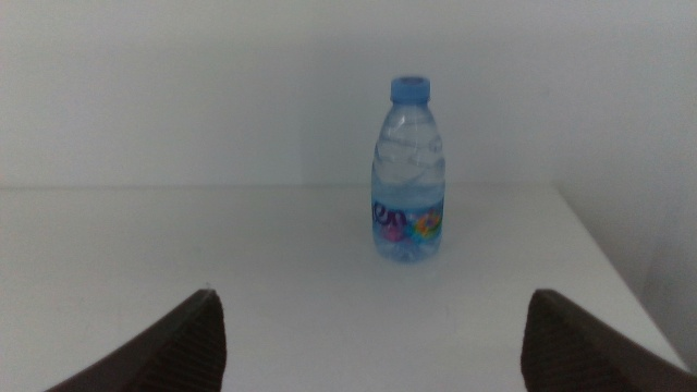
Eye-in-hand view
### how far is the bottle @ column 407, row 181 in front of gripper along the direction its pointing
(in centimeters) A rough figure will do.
30 cm.

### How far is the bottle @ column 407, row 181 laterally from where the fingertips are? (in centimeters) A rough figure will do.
4 cm to the right.

